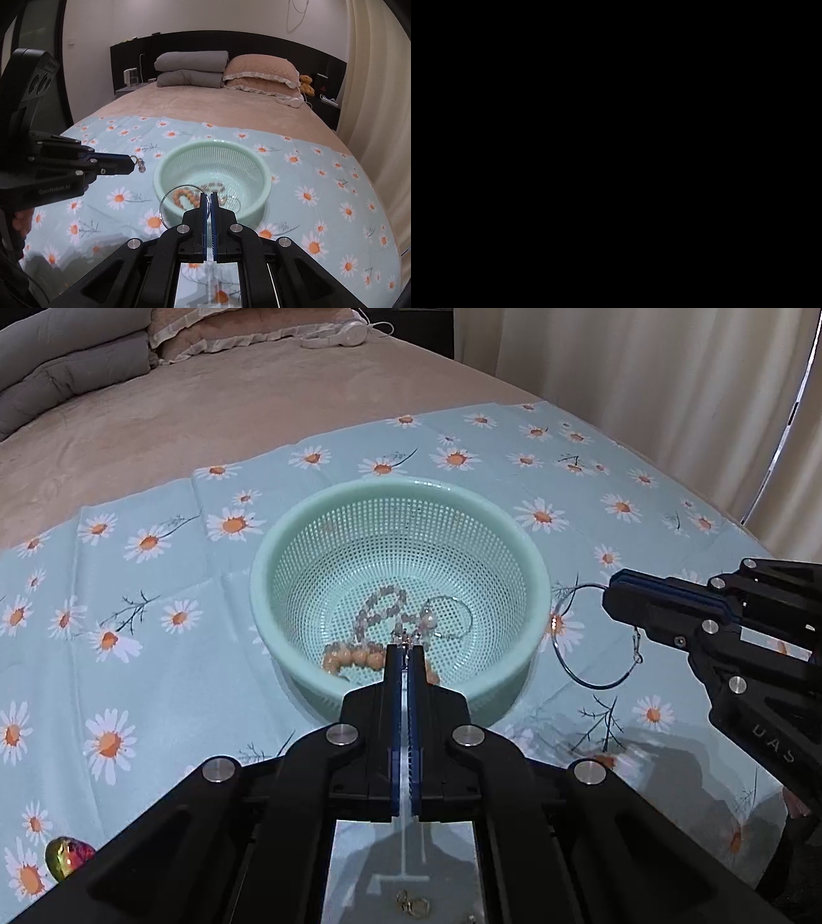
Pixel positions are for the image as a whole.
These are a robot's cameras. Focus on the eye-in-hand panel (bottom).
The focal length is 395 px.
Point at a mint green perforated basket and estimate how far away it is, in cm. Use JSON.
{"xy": [275, 586], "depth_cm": 27.0}
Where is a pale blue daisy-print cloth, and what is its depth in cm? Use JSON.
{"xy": [102, 643], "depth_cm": 26.9}
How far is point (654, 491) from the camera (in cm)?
54.2
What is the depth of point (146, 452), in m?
0.520
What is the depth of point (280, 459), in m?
0.501
